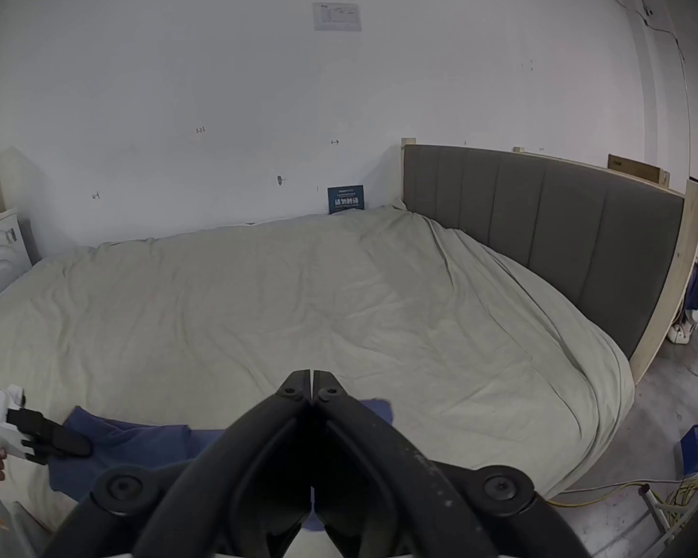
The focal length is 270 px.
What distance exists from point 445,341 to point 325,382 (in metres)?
0.415

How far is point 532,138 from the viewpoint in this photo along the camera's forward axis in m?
1.392

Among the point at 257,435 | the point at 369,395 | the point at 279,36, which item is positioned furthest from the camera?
the point at 279,36

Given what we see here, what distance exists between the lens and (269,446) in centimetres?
6.4

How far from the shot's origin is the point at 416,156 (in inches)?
40.99

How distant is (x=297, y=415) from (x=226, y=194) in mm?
1252

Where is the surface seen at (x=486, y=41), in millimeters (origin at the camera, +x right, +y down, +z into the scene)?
(859, -1331, 1040)

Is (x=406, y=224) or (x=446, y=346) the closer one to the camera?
(x=446, y=346)

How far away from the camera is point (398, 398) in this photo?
1.206ft

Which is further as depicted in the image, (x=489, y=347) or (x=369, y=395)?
(x=489, y=347)

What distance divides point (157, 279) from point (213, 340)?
380 millimetres

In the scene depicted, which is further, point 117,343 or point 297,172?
point 297,172

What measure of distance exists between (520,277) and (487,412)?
0.347 m

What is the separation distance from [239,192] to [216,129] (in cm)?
31.3

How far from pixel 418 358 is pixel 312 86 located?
116.7 cm

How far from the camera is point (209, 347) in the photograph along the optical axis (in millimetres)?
446

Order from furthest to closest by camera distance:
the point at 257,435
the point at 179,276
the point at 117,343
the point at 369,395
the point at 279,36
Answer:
the point at 279,36 → the point at 179,276 → the point at 117,343 → the point at 369,395 → the point at 257,435

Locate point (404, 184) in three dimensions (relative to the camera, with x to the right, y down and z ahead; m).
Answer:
(0.265, -0.434, 1.199)

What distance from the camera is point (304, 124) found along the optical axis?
42.29 inches

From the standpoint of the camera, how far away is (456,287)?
590 mm

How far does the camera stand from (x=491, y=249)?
0.694m

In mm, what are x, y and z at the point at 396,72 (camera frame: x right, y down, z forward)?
(259, -981, 1050)

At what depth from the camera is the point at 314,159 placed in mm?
1159
